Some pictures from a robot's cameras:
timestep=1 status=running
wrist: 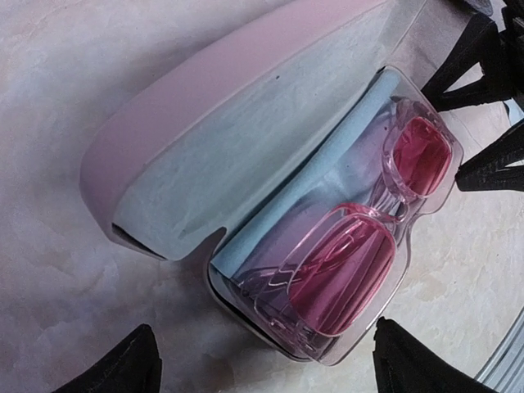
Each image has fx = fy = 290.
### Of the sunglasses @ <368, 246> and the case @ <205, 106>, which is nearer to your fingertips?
The sunglasses

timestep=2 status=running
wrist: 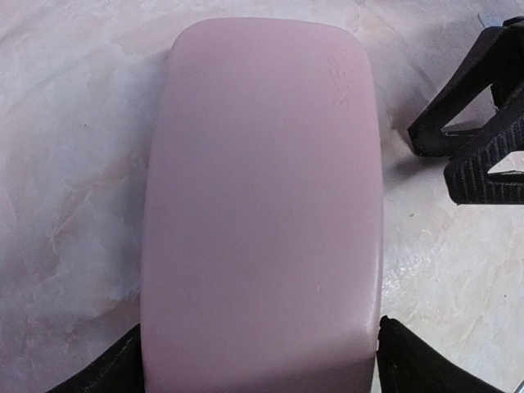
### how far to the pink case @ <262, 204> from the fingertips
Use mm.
Around 52 mm

